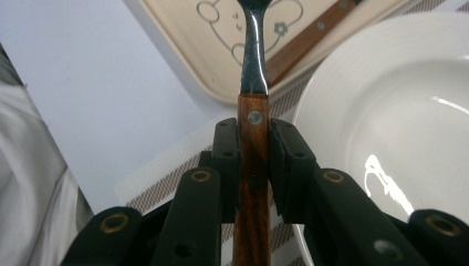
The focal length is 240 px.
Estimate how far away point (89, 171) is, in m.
0.160
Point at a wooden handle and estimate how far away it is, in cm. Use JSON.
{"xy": [283, 60], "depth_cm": 16.6}
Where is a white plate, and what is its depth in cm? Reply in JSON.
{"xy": [382, 116], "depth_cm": 16.4}
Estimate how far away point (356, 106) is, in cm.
14.9
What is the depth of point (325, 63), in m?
0.141
